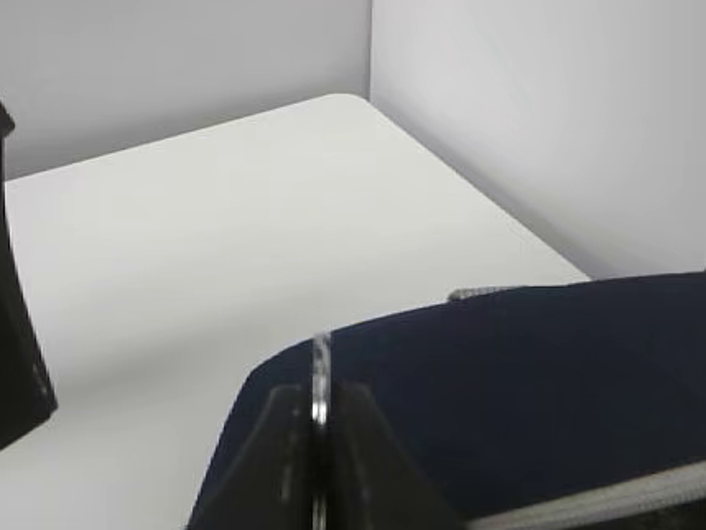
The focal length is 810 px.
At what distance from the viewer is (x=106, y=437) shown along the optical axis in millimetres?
480

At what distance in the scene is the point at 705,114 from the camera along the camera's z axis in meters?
0.51

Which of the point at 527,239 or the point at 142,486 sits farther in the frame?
the point at 527,239

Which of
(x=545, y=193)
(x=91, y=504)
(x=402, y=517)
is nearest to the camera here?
(x=402, y=517)

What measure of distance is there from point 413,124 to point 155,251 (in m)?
0.31

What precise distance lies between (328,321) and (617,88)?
257 mm

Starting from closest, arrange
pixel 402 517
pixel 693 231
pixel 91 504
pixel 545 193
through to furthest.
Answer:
pixel 402 517 → pixel 91 504 → pixel 693 231 → pixel 545 193

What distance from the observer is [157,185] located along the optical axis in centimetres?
70.6

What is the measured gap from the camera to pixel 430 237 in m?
0.63

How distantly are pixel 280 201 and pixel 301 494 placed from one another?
0.60 m

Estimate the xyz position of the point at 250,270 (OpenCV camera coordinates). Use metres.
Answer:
(-0.077, 0.004, 0.606)

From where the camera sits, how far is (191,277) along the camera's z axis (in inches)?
23.62

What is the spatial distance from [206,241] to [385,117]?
0.816 ft

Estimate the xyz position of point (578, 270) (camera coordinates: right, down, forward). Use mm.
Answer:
(165, 4, 599)

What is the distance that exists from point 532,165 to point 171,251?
0.986ft

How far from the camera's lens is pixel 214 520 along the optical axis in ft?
0.27

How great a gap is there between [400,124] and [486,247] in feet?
0.82

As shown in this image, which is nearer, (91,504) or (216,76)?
(91,504)

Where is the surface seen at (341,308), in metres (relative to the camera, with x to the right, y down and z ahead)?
(-0.008, 0.031, 0.572)

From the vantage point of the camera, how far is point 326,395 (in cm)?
11.1

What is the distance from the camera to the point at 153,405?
499 mm

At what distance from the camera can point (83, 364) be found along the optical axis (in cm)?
52.9

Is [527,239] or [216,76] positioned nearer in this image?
[527,239]
